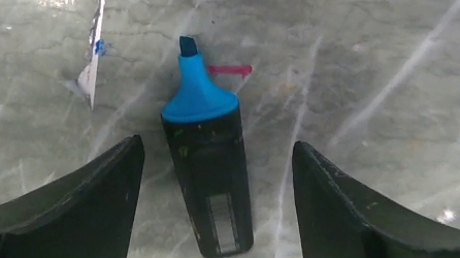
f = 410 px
Operator: What lateral offset do the fingertips have to make up to be aligned with the blue cap? I need it in centimetres. Leave out the unit. Positive means right.
Robot: -0.6
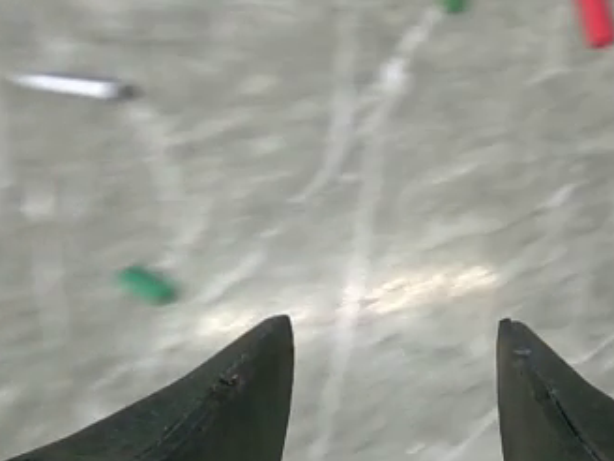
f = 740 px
Operator: What lateral offset do the fingertips have to make up to be aligned with the small red plastic cap? I need it in centimetres. Leave out the unit. Count right as positive.
Robot: 8.6
